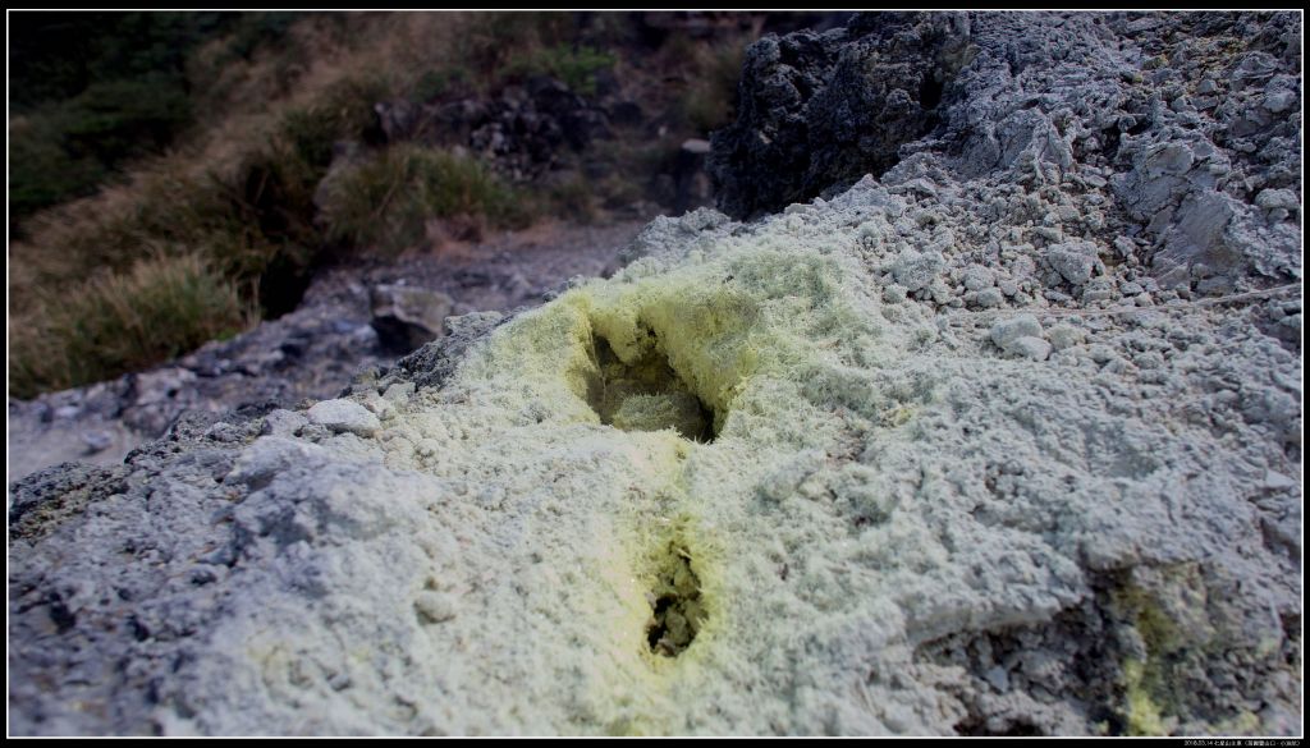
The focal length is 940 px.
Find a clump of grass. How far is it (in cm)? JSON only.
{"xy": [122, 322], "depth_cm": 247.0}
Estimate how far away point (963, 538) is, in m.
0.668
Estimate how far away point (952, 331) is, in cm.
79.3
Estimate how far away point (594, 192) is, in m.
3.194
